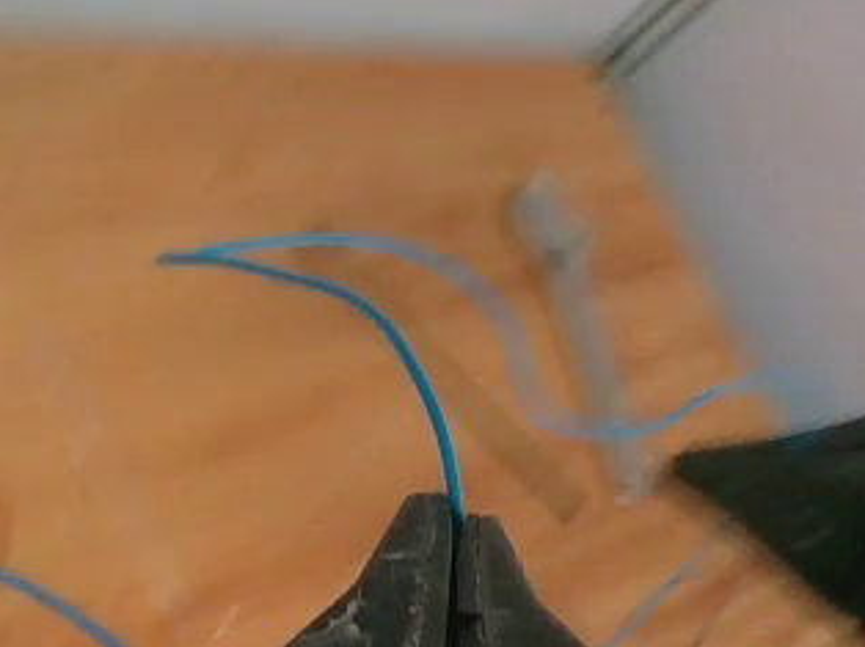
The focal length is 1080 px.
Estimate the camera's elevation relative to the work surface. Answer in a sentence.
The camera is at 19.1 inches.

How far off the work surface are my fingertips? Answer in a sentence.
The drop is 14.6 inches.

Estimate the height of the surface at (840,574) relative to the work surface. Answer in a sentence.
Its height is 10.7 inches.

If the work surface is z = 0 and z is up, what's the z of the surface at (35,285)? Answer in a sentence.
It's 0.0 inches up.

